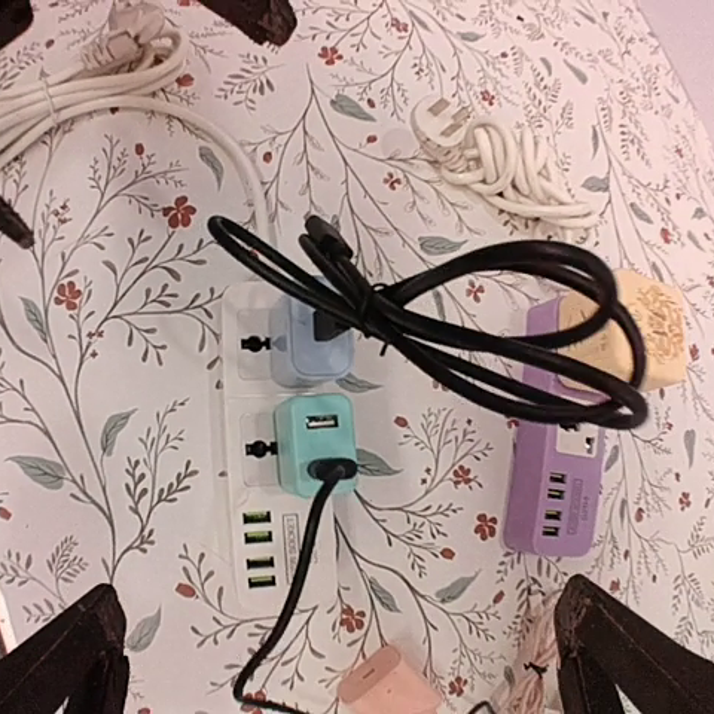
To push the teal plug at (313, 423) closer to the tan cube at (653, 304), which way in the camera image should the gripper shove it, right or left?
right
If someone who confuses left with right were asked to point at the object on the right here, which would they point at, the tan cube at (653, 304) or the teal plug at (313, 423)?
the teal plug
Scanning the photo from top to bottom, do you reach the tan cube at (653, 304) before the teal plug at (313, 423)?
yes
